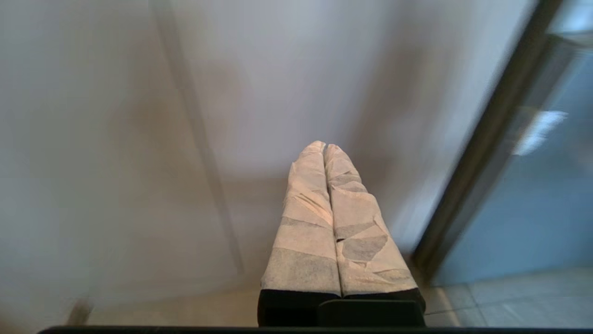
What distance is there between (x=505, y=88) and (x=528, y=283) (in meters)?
0.804

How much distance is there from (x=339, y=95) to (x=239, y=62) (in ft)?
0.582

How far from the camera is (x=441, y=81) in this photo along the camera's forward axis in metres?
0.535

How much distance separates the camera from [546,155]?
0.585m

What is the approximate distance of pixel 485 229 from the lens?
0.754 meters

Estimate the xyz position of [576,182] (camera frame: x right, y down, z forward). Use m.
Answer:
(0.619, 0.029, 0.664)

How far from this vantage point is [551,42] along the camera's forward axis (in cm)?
49.2

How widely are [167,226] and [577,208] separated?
3.315 feet

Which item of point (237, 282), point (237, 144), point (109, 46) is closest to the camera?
point (109, 46)

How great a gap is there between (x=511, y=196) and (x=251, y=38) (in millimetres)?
641

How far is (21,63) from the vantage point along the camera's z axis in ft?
1.375

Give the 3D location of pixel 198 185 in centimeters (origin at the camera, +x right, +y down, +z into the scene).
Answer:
(-20.8, 3.4, 63.8)

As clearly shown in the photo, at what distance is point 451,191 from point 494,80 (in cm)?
32.9

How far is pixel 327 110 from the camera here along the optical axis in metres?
0.546

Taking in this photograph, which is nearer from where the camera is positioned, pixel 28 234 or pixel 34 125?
pixel 34 125

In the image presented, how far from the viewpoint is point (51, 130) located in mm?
499

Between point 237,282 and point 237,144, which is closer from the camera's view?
point 237,144

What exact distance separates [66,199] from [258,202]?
392 mm

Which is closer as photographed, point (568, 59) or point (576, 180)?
point (568, 59)

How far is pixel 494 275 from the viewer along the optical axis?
989 millimetres

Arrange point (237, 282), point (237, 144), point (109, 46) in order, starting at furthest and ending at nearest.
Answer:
point (237, 282) → point (237, 144) → point (109, 46)

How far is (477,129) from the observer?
0.664 m

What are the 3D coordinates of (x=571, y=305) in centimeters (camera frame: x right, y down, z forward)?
(88.4, 43.9, 96.7)
